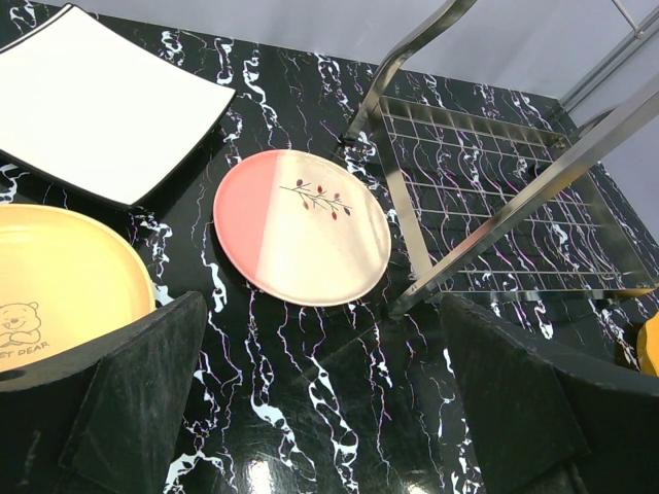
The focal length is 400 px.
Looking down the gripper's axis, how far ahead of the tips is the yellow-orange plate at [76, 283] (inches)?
4.5
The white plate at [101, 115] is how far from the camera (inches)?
16.3
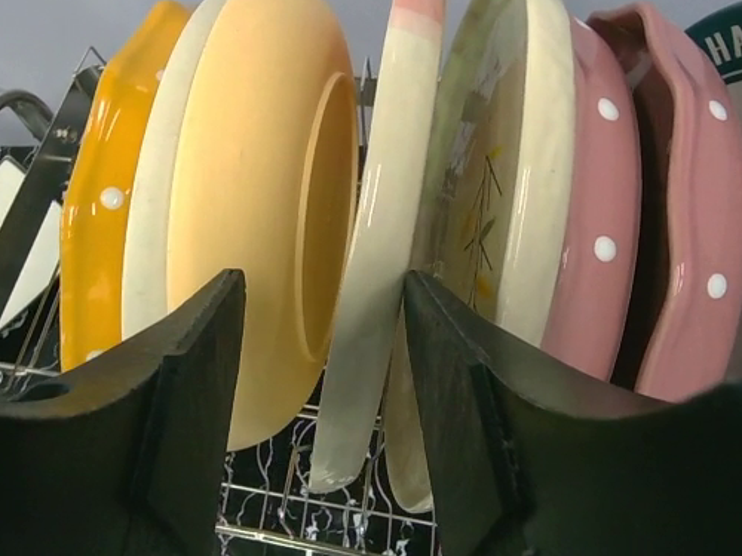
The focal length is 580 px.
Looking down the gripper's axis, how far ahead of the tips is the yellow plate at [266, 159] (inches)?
1.6
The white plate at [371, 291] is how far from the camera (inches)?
5.4
